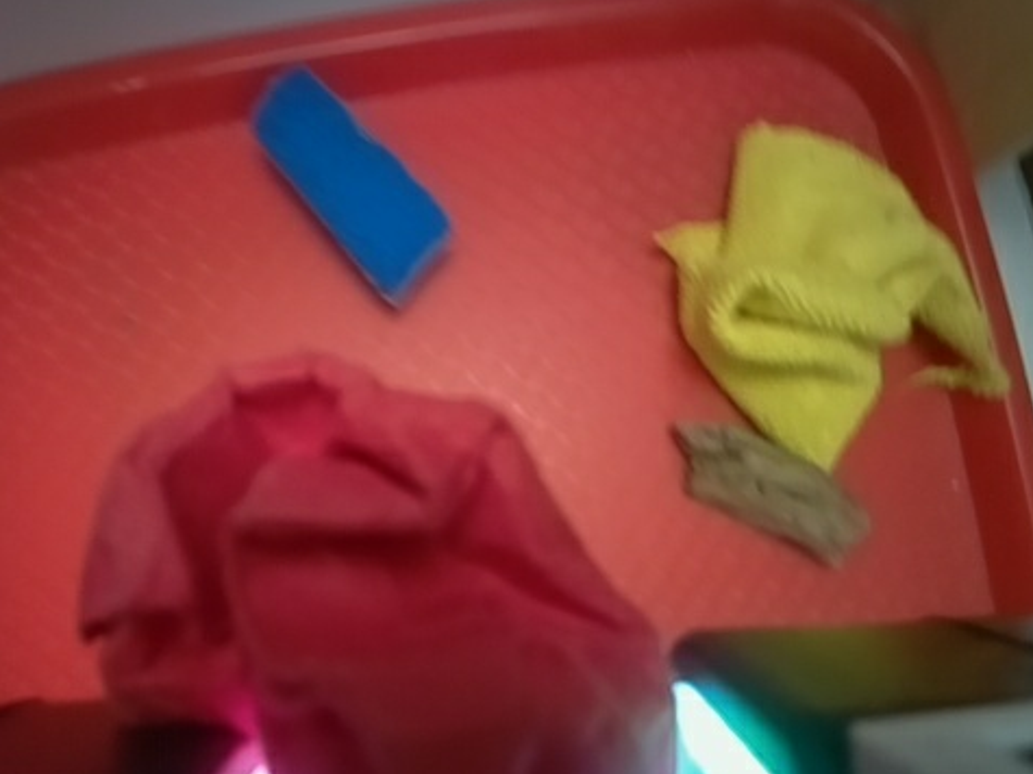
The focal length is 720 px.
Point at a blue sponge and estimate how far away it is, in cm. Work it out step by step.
Pixel: (377, 211)
Edges: (314, 212), (388, 150)
Size in the image = √((388 - 314)² + (212 - 150)²) = 97 px
Real size ≈ 2.8 cm
Depth = focal length × real size / size in the image = 720 × 2.8 / 97 = 20.8 cm
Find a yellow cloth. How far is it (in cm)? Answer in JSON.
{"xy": [820, 266], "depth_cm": 19.8}
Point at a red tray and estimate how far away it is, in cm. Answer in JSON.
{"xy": [57, 246], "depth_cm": 21.3}
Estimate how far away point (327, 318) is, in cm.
21.6
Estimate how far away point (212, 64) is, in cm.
21.2
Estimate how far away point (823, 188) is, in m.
0.21
